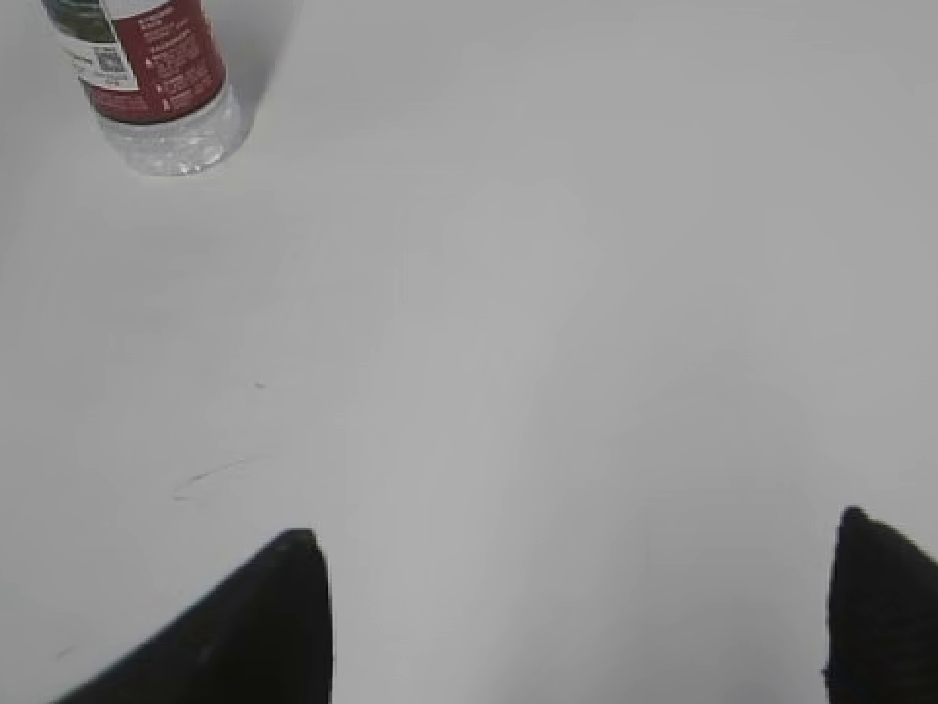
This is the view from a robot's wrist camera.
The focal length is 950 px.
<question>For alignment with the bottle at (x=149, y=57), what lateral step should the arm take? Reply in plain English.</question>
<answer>For the fingers to line up with the bottle at (x=149, y=57), the hand should shift 17.8 centimeters to the left.</answer>
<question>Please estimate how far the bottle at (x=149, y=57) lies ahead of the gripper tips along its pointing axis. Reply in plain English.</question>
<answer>The forward distance from the fingertips along the gripper's axis to the bottle at (x=149, y=57) is 34.0 centimeters.</answer>
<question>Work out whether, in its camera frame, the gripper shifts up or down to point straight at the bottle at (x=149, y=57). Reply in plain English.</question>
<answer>For the jaws to point directly at the bottle at (x=149, y=57), the camera frame direction is up.</answer>
